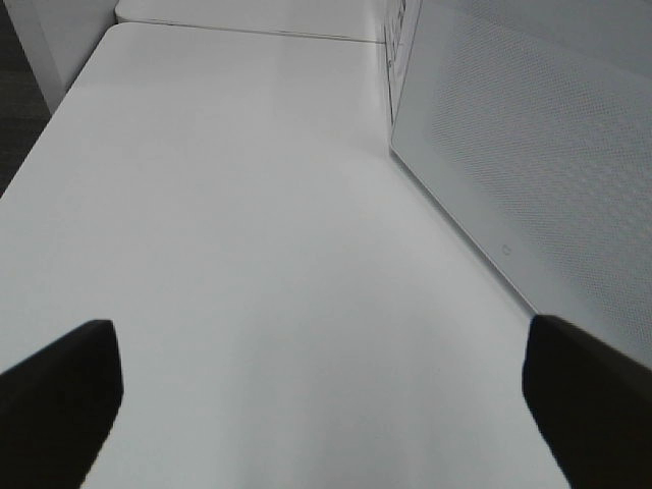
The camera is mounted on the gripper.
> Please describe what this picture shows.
The picture shows a largely empty white surface with a textured grey panel at the right and two dark gripper fingers at the lower corners.
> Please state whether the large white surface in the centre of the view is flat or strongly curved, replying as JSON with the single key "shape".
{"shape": "flat"}
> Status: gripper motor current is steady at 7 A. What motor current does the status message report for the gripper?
The reported gripper motor current is 7 A.
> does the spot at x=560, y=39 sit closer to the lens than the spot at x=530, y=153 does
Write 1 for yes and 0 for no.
1
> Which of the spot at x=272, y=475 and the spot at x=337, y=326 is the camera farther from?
The more distant is the spot at x=337, y=326.
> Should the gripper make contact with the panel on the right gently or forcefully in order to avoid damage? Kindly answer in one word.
Gently
